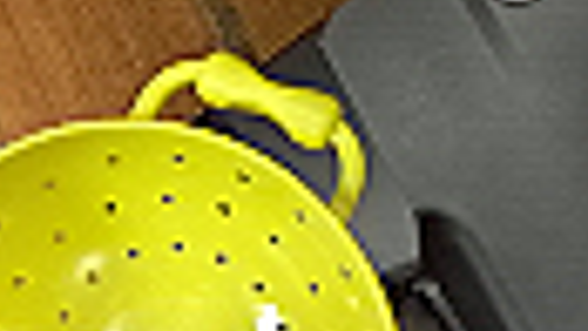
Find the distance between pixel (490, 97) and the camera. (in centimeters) Around 44.8 cm.
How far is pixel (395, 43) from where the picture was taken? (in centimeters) Estimated at 47.9 cm.
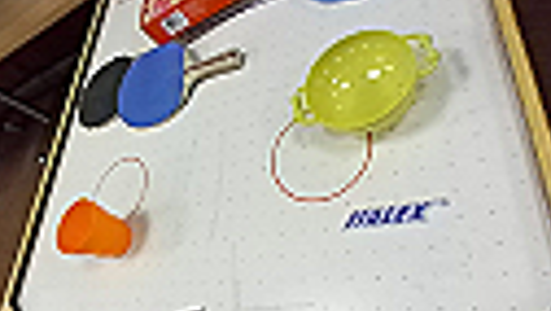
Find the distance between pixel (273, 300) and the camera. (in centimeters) Around 39.6 cm.
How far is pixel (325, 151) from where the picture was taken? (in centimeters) Estimated at 44.3 cm.
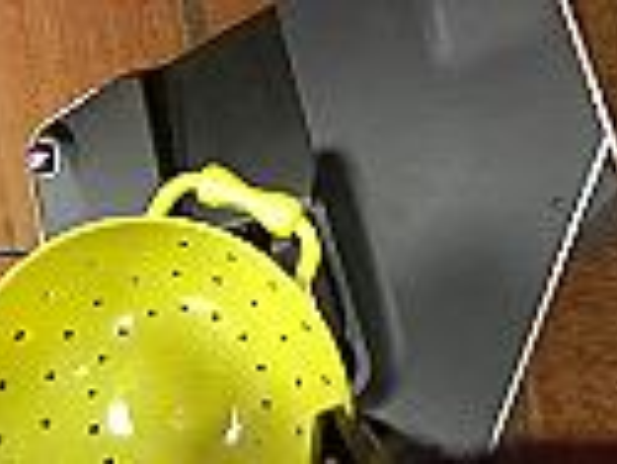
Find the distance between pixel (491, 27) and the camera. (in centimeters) Around 37.6 cm.
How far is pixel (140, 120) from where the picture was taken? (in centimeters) Estimated at 52.1 cm.
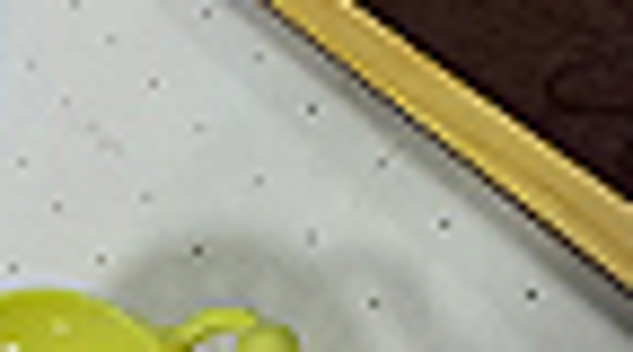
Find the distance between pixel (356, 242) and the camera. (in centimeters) Around 19.9 cm.
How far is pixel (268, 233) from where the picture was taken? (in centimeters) Estimated at 21.2 cm.
